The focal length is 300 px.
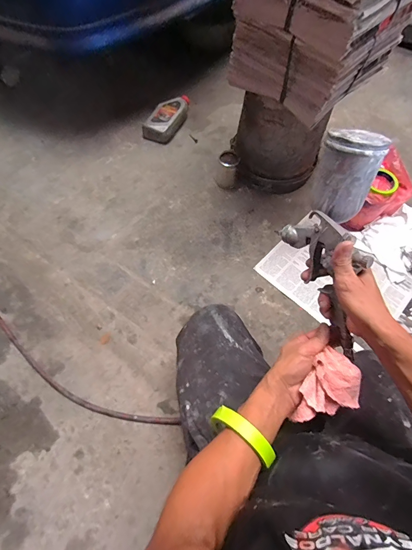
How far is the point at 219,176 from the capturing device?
42.55 inches

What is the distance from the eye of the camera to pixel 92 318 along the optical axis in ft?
2.896

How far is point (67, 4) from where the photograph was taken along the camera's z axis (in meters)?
0.845

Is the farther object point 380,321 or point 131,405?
point 131,405

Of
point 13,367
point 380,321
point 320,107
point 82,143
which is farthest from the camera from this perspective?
point 82,143

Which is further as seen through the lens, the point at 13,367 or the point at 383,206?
the point at 383,206

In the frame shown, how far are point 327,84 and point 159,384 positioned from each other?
827 millimetres

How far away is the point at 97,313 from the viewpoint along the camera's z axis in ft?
2.912

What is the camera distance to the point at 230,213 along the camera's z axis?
1.035 metres

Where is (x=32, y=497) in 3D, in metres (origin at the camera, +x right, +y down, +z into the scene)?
(-0.389, 0.497, 0.680)

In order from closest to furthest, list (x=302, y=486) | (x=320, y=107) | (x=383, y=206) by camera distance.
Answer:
(x=302, y=486)
(x=320, y=107)
(x=383, y=206)

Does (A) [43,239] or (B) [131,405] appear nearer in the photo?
(B) [131,405]

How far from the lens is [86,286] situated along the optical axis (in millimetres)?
915

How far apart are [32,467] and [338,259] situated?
80.8 centimetres

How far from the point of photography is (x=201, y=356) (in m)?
0.547

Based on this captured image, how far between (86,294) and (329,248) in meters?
0.726

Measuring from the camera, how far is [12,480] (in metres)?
0.700

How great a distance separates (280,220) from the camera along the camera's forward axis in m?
1.000

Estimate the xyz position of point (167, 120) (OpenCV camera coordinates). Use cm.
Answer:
(-14.4, -58.2, 114.6)

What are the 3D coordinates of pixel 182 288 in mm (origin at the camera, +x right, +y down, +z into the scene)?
(-69, 40, 890)

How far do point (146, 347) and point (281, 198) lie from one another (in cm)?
66.8

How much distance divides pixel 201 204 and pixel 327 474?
86.6 cm

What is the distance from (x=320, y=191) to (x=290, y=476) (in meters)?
0.362
